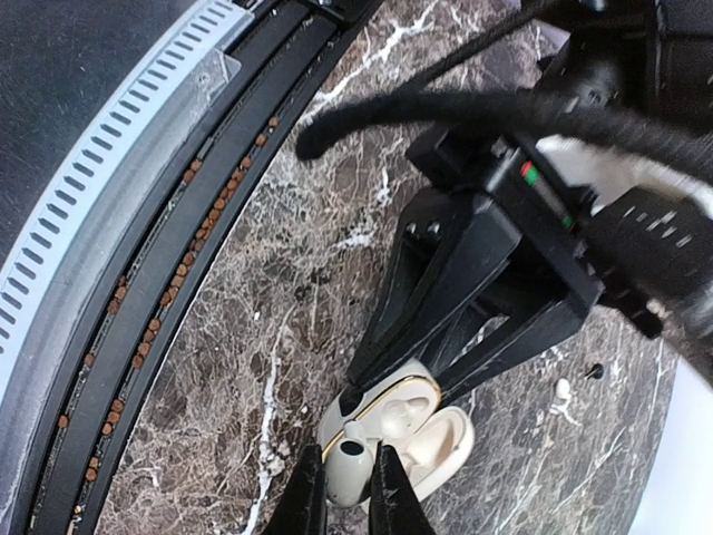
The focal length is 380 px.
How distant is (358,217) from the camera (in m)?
0.277

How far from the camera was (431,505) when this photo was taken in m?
0.271

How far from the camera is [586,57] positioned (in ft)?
0.440

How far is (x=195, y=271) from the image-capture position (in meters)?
0.230

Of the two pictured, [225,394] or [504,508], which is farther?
[504,508]

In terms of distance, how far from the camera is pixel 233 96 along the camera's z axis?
252 mm

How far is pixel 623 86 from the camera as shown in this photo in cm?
12.5

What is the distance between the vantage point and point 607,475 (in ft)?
1.209

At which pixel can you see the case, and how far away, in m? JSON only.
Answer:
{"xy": [401, 416], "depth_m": 0.127}

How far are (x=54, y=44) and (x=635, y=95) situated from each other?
0.369 meters

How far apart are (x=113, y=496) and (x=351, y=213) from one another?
261 mm

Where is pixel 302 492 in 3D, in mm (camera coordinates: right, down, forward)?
(-9, 46, 69)

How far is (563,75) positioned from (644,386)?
505mm

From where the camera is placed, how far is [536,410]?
1.063 feet

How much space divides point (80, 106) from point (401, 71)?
0.872 feet

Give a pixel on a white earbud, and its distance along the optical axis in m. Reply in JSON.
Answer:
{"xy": [348, 466], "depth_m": 0.080}

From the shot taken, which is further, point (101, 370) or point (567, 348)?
point (567, 348)

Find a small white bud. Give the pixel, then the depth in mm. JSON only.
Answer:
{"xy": [563, 388], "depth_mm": 336}

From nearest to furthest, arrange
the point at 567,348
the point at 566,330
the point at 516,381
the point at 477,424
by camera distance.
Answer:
the point at 566,330, the point at 477,424, the point at 516,381, the point at 567,348

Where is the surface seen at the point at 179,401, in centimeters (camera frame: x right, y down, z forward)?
(-10.5, 8.4, 21.6)
